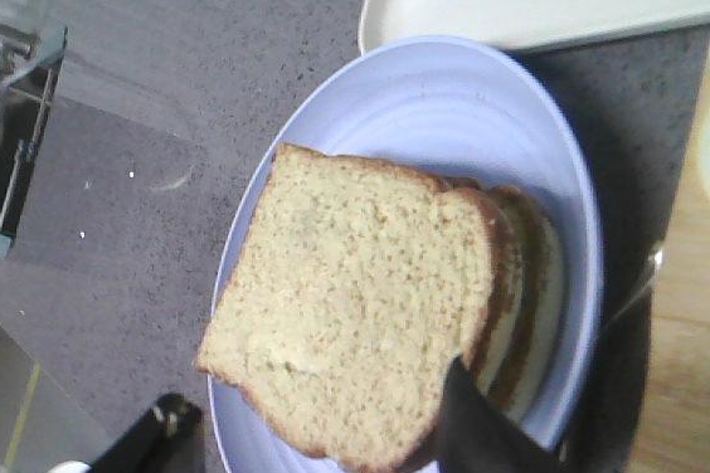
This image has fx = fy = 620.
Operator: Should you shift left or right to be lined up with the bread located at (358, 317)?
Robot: Right.
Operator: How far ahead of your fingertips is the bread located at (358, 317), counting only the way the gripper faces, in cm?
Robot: About 10.4 cm.
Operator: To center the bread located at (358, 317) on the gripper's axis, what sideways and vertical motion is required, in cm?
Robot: 1.6 cm right, 2.5 cm down.
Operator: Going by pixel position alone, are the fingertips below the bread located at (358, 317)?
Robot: Yes.
